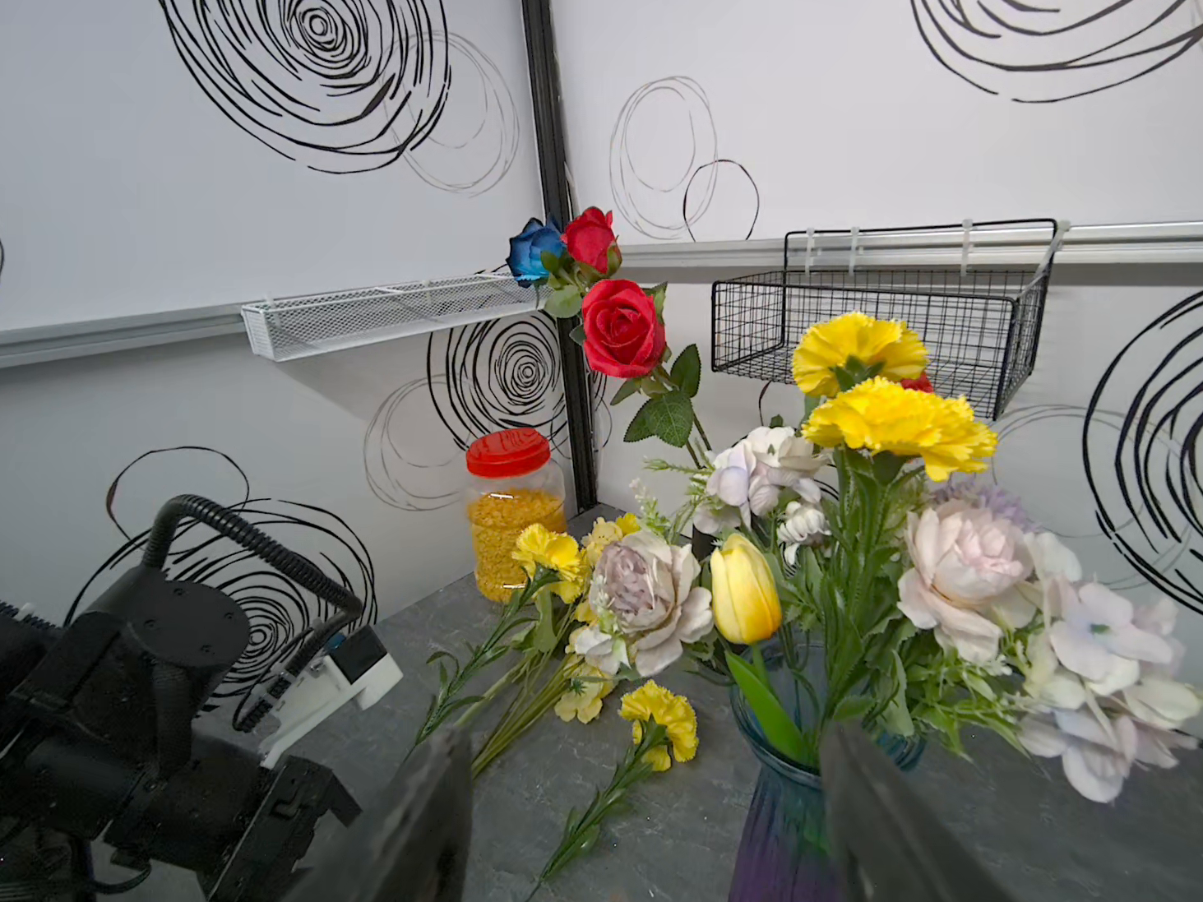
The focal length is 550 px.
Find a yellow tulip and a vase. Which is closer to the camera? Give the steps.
Yellow tulip: pixel (747, 612), depth ≈ 25.3 cm
Vase: pixel (786, 889), depth ≈ 30.4 cm
Comparison: 25.3 < 30.4
Closer: yellow tulip
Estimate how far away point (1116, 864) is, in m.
0.42
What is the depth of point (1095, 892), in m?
0.40
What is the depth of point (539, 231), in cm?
51.7
